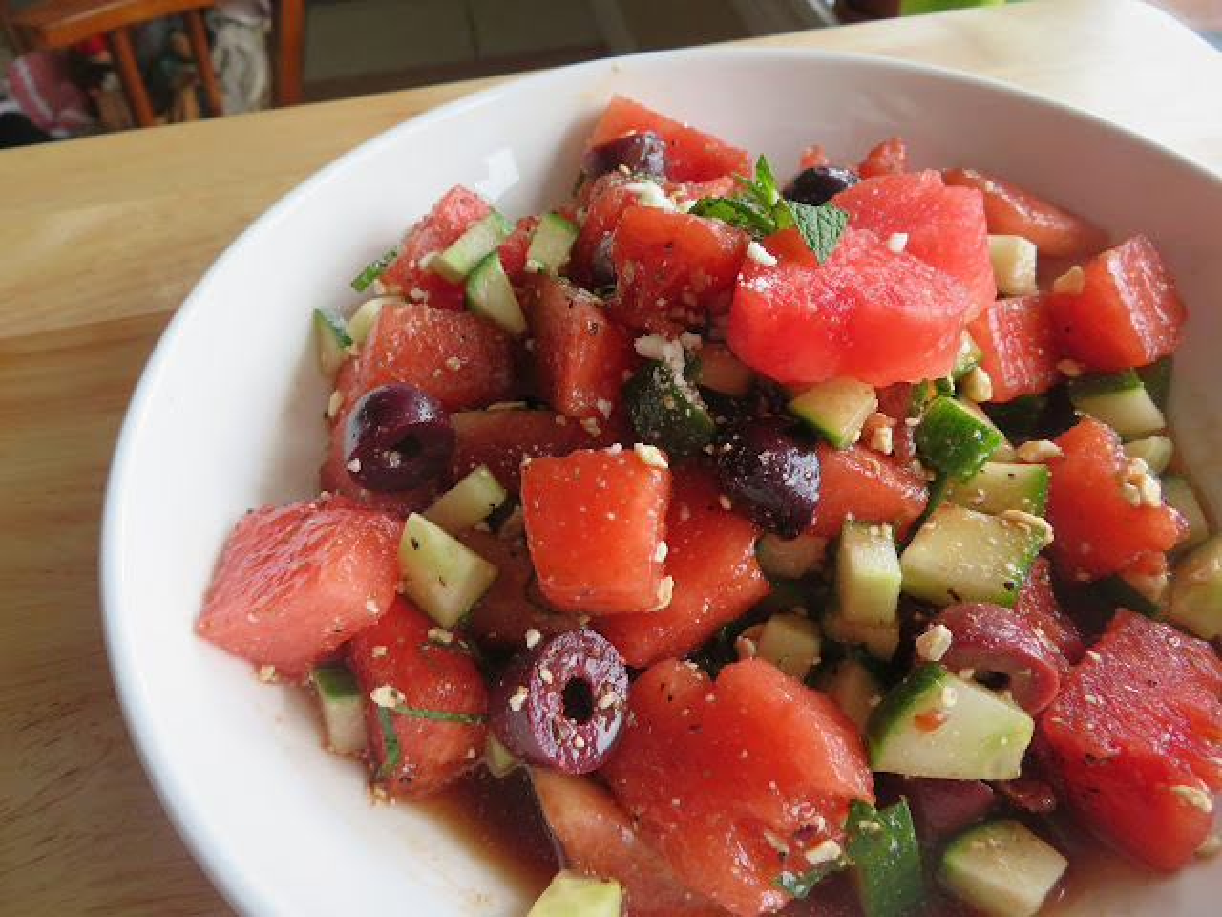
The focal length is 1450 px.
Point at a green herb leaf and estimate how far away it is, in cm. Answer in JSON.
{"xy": [436, 715], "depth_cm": 23.6}
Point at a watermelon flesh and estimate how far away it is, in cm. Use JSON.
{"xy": [300, 581], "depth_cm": 23.1}
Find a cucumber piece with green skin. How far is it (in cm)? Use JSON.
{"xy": [948, 728], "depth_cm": 22.6}
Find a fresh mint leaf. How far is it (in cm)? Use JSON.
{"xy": [734, 214], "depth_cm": 25.0}
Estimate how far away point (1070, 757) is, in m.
0.234
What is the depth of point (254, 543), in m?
0.245
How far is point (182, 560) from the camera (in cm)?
23.8
